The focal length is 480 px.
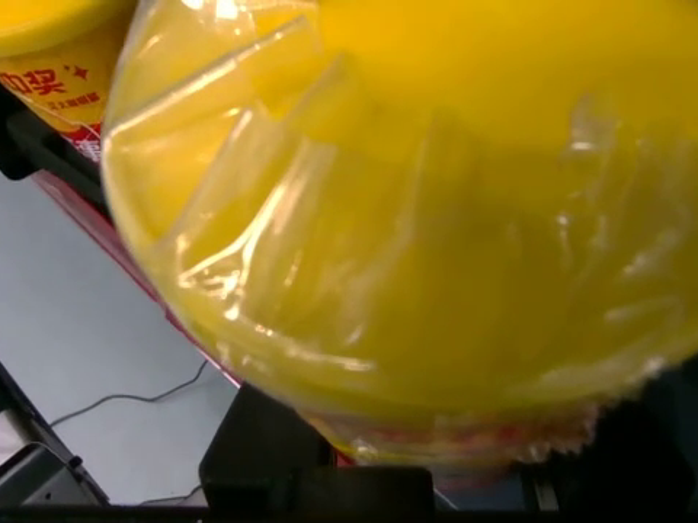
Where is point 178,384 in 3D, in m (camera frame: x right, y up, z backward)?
(-0.433, -0.316, -1.253)

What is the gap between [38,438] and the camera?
495mm

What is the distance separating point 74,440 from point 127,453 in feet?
0.513

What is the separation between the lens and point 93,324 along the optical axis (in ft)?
4.573

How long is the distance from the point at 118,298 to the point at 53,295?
0.222 metres

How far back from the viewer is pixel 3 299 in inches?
59.09

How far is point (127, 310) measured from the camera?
138.8 cm

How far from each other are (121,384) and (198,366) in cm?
21.5

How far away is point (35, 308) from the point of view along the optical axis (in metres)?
1.461

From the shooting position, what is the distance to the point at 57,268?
150.8 centimetres

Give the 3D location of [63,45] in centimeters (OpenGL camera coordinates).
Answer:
(-7.9, 6.0, -13.7)

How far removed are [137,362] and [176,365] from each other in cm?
11.8

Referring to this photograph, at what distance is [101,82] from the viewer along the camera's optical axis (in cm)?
15.2

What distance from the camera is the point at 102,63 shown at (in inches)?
5.79

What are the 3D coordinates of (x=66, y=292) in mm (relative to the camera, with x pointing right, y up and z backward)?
(-829, -93, -1463)

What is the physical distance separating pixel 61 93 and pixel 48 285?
1566 millimetres

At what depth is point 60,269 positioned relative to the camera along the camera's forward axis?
4.928 feet

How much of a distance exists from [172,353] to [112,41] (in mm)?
1258
